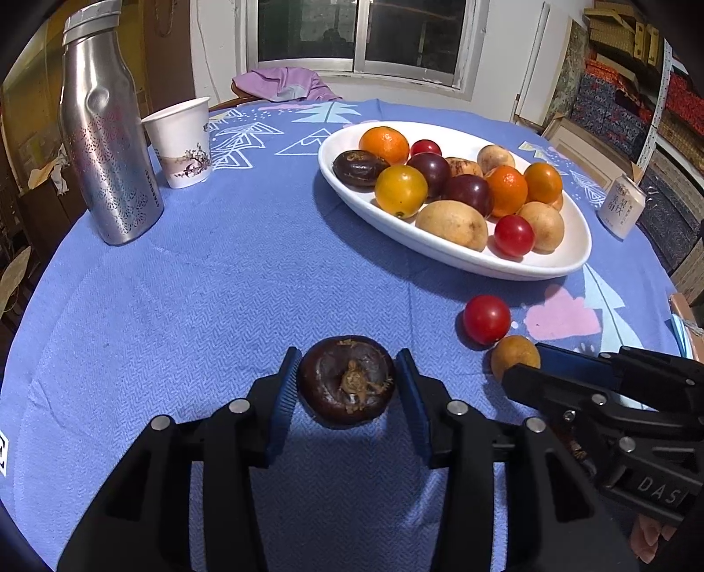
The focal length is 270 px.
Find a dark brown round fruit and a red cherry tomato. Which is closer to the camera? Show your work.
Dark brown round fruit: at (346, 374), depth ≈ 9.7 cm
Red cherry tomato: at (487, 314), depth ≈ 12.4 cm
Compare the depths: 9.7 < 12.4
Closer: dark brown round fruit
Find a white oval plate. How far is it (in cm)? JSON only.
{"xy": [573, 253], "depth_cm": 15.6}
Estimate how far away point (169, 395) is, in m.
0.105
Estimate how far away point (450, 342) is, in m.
0.136
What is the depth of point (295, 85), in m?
0.768
